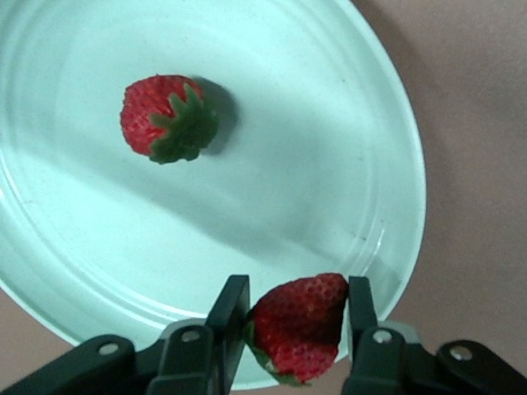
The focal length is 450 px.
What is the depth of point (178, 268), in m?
0.20
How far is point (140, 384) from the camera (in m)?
0.11
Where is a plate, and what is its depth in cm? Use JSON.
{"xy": [333, 87], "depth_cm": 15.4}
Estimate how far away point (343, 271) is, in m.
0.18
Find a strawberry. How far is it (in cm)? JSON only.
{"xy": [297, 325], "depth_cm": 13.7}
